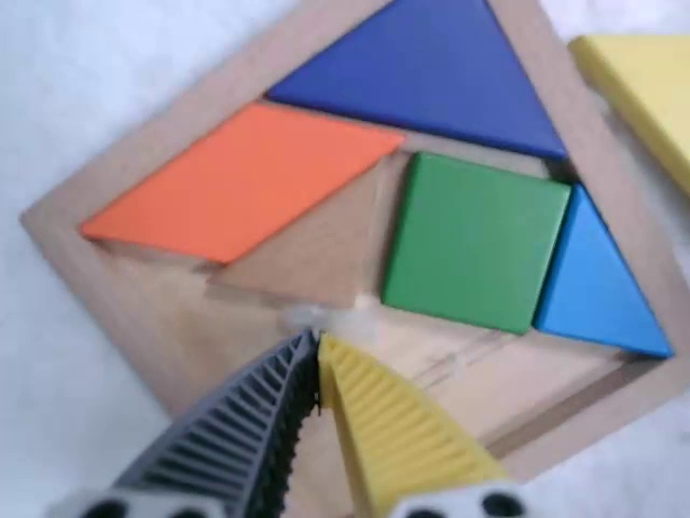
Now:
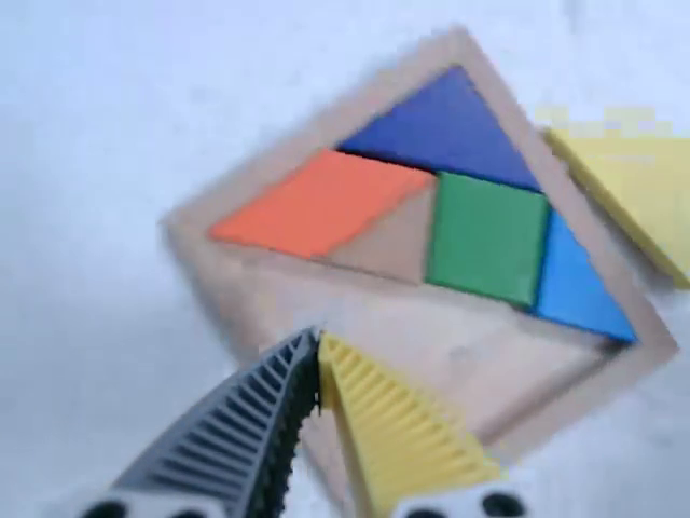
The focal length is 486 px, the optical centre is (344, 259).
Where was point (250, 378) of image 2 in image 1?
on the gripper
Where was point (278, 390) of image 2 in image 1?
on the gripper
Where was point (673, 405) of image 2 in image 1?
out of view
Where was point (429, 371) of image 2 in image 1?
hidden
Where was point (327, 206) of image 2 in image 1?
[248, 188]
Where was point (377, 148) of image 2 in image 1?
[315, 95]
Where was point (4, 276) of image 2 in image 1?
out of view
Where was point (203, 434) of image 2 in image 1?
on the gripper
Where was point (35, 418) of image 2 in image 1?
out of view
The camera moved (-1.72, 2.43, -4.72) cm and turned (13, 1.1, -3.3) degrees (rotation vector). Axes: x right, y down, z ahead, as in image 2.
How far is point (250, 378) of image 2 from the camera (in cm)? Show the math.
Same point in image 1: it moves with the camera, so can't triangulate
Depth by eye: about 10.7 cm
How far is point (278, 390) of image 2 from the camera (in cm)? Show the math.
Same point in image 1: it moves with the camera, so can't triangulate
Depth by eye: about 10.7 cm
